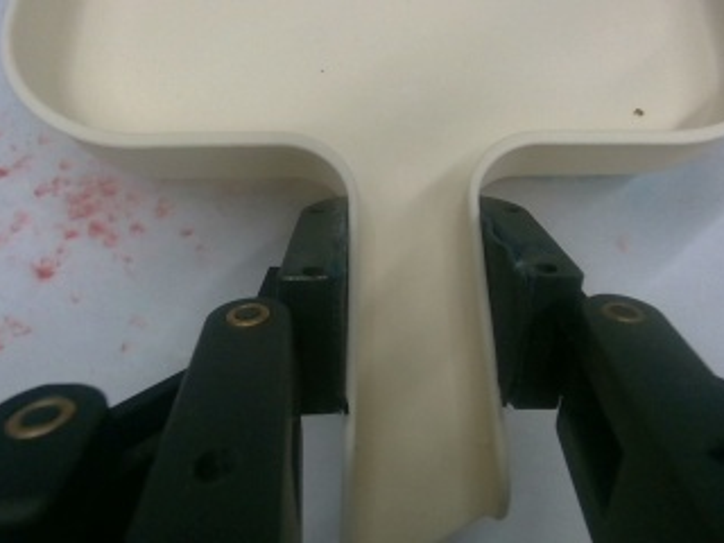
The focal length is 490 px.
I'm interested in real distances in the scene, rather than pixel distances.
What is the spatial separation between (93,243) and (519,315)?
0.111m

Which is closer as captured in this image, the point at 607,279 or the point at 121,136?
the point at 121,136

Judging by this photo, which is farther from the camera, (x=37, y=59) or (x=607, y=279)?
(x=607, y=279)

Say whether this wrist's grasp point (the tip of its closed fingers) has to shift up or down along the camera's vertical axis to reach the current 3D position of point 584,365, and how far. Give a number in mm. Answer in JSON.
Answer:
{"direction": "down", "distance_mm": 17}

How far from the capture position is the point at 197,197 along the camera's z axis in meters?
0.132

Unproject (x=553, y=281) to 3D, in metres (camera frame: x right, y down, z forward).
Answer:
(0.027, 0.001, 0.067)

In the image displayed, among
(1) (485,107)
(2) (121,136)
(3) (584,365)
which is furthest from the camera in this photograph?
(1) (485,107)

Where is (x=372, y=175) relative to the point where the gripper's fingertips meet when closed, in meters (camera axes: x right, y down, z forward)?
(-0.007, -0.017, 0.001)

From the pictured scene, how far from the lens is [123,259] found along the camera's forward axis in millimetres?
130

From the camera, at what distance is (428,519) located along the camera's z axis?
0.309 feet

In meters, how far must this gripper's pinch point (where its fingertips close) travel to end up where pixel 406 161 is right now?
0.020

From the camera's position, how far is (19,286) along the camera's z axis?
5.10 inches

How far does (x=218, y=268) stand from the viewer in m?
0.128

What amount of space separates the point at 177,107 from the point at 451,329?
0.261ft

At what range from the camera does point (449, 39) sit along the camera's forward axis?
0.123m

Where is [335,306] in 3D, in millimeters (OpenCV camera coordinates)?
(-3, 5, 67)

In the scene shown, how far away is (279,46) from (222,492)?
109mm

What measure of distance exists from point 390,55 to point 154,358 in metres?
0.095

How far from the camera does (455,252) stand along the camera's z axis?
0.103 meters

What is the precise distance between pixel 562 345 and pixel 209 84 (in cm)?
9.7

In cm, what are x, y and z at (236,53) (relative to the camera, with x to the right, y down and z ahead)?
(-3.0, -5.3, 11.9)

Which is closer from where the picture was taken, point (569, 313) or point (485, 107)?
point (569, 313)

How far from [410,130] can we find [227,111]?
4.2 cm

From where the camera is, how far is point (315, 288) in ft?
0.215

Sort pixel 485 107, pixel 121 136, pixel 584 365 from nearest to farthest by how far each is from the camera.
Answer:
pixel 584 365, pixel 121 136, pixel 485 107

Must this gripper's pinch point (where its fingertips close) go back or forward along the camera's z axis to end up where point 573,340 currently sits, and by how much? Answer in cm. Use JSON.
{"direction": "back", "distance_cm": 4.2}

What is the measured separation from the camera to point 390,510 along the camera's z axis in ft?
0.307
